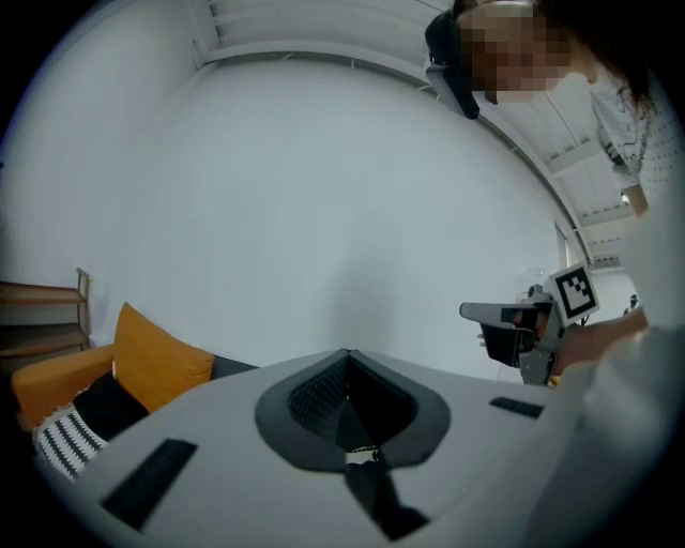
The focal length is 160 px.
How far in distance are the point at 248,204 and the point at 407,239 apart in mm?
683

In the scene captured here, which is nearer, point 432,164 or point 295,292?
point 295,292

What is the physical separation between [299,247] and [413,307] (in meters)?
0.53

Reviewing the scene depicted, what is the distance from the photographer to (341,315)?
60.4 cm

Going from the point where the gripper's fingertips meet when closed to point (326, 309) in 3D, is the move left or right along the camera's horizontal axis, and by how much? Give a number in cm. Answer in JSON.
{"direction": "left", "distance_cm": 7.7}

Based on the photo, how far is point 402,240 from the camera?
0.67 meters

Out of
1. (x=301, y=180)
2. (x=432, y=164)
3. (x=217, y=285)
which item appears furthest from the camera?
(x=432, y=164)

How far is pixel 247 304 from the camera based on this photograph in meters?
0.55

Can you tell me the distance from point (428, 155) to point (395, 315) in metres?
0.90

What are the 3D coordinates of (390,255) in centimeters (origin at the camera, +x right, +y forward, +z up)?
(18.6, 65.3, 7.7)

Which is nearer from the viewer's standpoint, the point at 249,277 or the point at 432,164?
the point at 249,277

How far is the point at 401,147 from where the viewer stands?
71.5 centimetres

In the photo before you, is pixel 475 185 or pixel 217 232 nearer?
pixel 217 232

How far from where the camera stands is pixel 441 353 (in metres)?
0.66

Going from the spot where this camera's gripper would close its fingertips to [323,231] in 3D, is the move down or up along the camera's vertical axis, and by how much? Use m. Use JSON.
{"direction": "up", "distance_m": 0.219}

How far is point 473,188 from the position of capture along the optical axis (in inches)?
30.69

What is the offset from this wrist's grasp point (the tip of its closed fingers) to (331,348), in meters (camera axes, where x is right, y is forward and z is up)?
(-0.062, 0.477, -0.234)

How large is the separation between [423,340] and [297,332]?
53.9 centimetres

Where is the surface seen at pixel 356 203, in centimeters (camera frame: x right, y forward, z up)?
(4.9, 64.7, 29.5)

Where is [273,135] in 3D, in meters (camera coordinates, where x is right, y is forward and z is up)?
(-0.350, 0.606, 0.678)

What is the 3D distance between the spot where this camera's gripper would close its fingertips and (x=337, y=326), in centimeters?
51.2

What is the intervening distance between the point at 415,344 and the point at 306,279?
0.54 meters

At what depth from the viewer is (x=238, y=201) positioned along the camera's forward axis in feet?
1.86

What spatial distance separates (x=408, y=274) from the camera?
25.97 inches

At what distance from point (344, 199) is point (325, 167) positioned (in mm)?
180

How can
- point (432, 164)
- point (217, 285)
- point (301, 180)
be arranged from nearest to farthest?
point (217, 285) → point (301, 180) → point (432, 164)

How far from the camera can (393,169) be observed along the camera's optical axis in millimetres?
691
